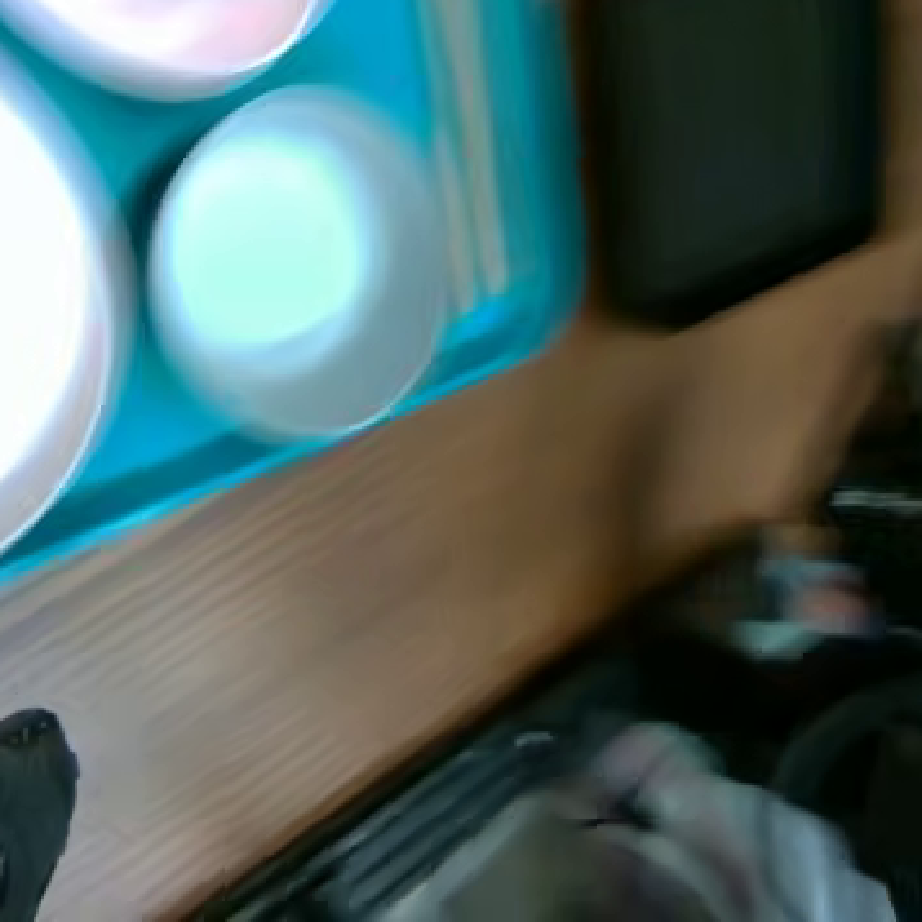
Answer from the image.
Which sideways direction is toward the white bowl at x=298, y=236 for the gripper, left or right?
left
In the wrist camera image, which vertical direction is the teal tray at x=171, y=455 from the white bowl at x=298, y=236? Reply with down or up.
down
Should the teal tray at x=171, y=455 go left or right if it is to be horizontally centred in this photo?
right
